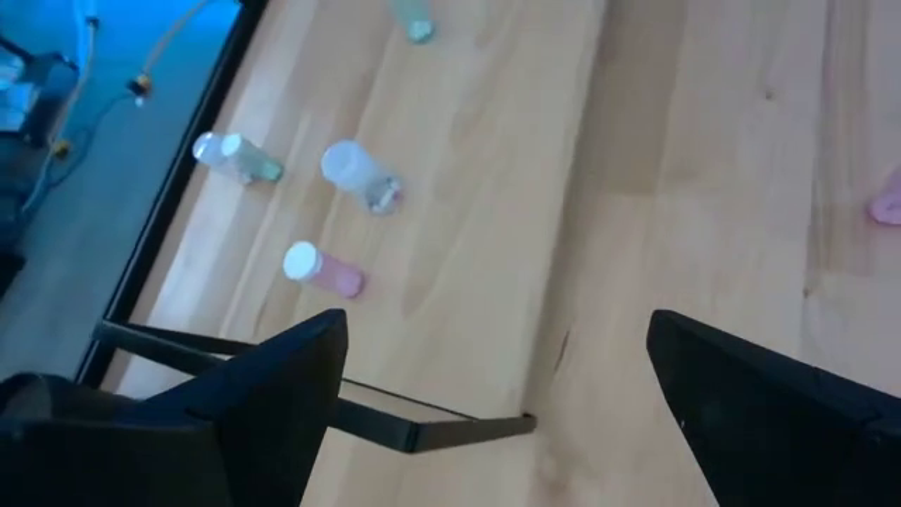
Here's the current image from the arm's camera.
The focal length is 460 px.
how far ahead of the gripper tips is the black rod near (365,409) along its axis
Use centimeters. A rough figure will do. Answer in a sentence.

The fingertips would draw even with the black rod near (365,409) after a forward move of 4 centimeters.

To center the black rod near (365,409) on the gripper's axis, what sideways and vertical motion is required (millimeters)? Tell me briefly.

Go 43 millimeters to the left and 54 millimeters down.

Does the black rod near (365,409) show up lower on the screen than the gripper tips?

Yes.

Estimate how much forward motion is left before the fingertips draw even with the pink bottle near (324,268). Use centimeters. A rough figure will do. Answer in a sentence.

To be level with the pink bottle near (324,268), the gripper must still advance 19 centimeters.

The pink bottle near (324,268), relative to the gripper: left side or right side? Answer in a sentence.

To center on the pink bottle near (324,268), the arm must translate left.

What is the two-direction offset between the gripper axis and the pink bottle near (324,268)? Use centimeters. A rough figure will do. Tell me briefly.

You'd move 10 centimeters to the left and 6 centimeters down.

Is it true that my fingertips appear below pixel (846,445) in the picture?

No.

